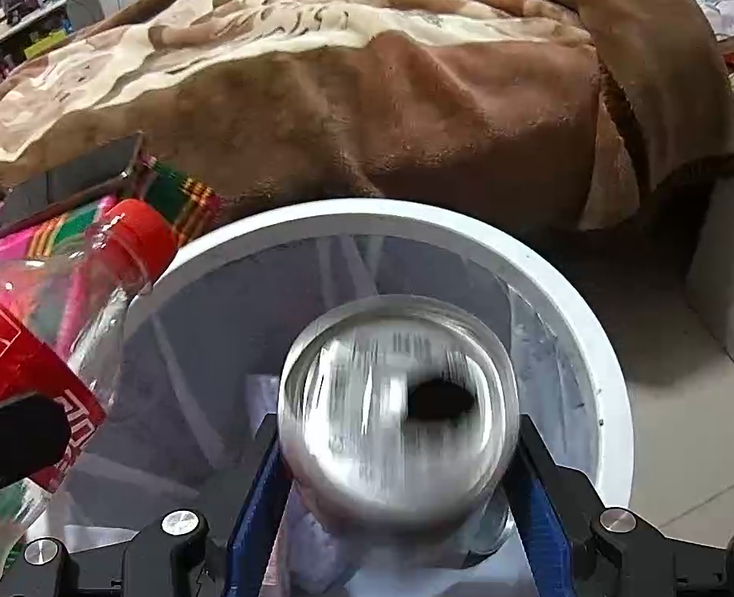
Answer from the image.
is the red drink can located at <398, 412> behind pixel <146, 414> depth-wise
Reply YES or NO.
NO

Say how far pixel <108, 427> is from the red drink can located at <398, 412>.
181mm

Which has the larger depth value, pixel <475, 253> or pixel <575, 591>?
Pixel <475, 253>

